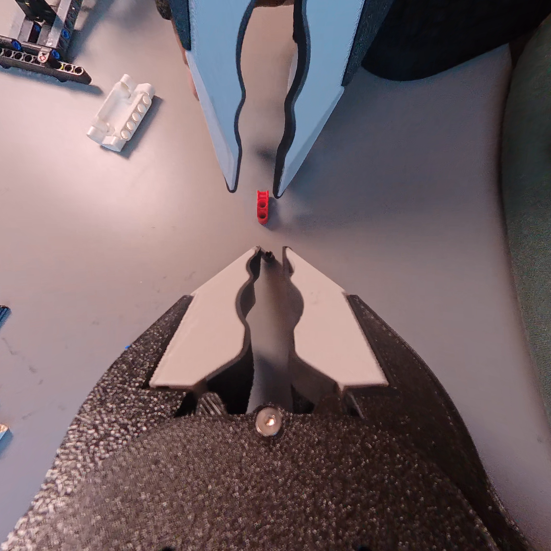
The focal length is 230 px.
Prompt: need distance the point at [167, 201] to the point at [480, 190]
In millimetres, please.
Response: Approximately 228 mm.

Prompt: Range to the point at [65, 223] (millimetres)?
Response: Approximately 163 mm.

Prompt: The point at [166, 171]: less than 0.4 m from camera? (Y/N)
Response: Y.

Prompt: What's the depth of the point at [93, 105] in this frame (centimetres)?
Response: Approximately 18.0 cm.

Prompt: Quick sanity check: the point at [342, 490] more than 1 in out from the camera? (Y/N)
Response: Y.

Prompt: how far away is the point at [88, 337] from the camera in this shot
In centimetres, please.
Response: Approximately 15.0 cm.

